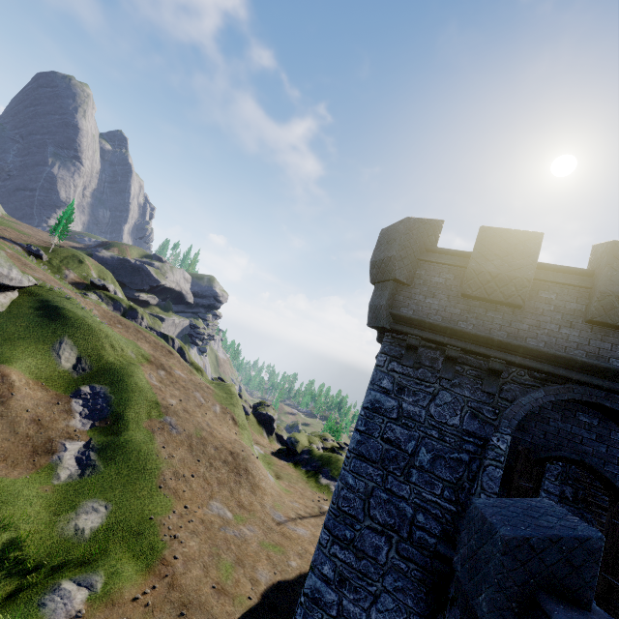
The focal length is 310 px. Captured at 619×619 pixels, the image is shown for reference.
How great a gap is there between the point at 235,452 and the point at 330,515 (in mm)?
23675

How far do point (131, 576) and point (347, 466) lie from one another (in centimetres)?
1451

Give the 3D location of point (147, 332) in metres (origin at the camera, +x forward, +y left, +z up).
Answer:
(47.12, 24.67, -3.46)

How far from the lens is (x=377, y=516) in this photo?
7824mm

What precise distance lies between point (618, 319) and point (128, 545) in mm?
22705

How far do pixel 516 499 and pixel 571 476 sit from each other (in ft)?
34.0

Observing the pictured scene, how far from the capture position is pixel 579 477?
12445mm

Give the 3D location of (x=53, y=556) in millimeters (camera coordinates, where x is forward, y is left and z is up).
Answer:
(15547, 12850, -12413)

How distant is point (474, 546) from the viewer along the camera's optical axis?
16.6 ft

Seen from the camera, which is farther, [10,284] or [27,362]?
[10,284]

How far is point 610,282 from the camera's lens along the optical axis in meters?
6.50

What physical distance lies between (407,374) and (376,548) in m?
4.33

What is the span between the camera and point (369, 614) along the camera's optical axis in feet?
24.1

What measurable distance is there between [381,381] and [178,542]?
17.5 m

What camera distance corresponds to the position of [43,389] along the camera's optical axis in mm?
26641

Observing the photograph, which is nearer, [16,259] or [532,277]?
[532,277]

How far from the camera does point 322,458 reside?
4144 centimetres

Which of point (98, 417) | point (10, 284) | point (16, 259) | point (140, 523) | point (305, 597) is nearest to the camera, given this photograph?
point (305, 597)

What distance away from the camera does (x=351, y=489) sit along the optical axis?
823 centimetres

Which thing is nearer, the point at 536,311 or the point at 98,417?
the point at 536,311

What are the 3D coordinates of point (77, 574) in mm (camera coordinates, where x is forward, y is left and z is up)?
(14711, 11010, -12619)

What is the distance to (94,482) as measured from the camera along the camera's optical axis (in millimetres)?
20422

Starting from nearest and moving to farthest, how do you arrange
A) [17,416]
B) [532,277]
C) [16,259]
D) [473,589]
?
[473,589]
[532,277]
[17,416]
[16,259]
